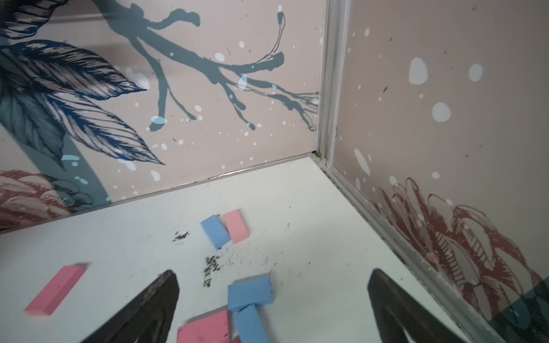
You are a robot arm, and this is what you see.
Report the longest visible dimension of the light blue block at (252, 292).
1. 5.9 cm
2. 12.9 cm
3. 2.7 cm
1
Let me know the depth of the light blue block at (252, 292).
1. 26.1 cm
2. 3.6 cm
3. 7.0 cm
4. 13.5 cm
1
How far off is the pink rectangular brick at (237, 230) from the light blue block at (252, 292)?
1. 19.4 cm
2. 5.5 cm
3. 36.4 cm
4. 10.4 cm
4
What's the camera's distance to the pink rectangular brick at (237, 230)?
1. 17.5 cm
2. 34.2 cm
3. 130.3 cm
4. 66.8 cm
2
